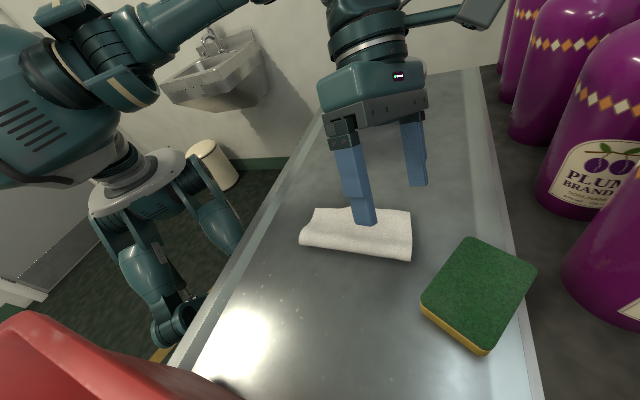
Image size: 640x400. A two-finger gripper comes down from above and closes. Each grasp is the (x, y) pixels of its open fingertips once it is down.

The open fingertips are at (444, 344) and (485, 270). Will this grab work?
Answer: No

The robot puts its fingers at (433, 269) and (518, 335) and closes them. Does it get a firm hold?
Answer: Yes

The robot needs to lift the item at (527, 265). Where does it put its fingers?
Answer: [[432, 268], [525, 325]]

